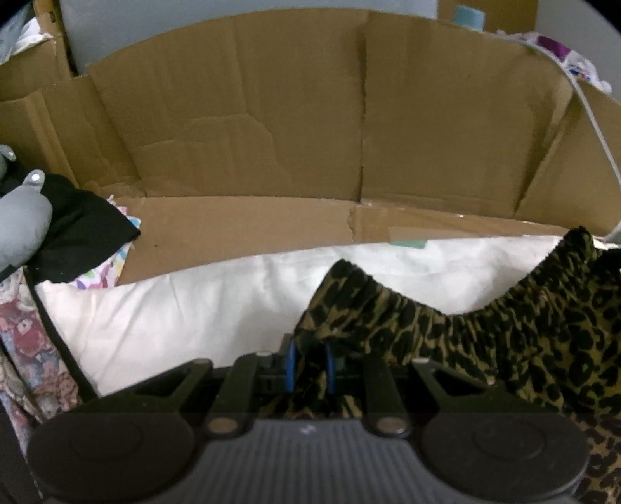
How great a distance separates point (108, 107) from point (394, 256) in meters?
0.37

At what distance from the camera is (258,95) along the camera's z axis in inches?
9.77

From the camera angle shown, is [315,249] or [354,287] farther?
[315,249]

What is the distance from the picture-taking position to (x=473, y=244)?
291mm

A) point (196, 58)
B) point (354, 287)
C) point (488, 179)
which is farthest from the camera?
point (488, 179)

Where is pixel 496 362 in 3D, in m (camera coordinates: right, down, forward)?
(0.152, 0.076, 0.185)

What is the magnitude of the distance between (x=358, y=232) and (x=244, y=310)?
15.5 centimetres

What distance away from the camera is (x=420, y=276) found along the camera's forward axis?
27.3cm

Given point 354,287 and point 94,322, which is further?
point 94,322

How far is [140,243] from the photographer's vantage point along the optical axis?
1.138ft

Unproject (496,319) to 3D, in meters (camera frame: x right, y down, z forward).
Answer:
(0.166, 0.046, 0.210)

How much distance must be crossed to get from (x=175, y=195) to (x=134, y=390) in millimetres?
344

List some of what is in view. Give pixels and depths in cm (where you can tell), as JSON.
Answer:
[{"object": "cardboard wall", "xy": [271, 116], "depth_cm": 26.6}, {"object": "leopard-print garment", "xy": [484, 330]}]

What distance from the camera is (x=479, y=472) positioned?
3.9 centimetres

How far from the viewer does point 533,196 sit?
0.29 meters

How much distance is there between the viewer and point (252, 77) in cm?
23.3

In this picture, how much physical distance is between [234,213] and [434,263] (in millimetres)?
242

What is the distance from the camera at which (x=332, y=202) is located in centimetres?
34.8
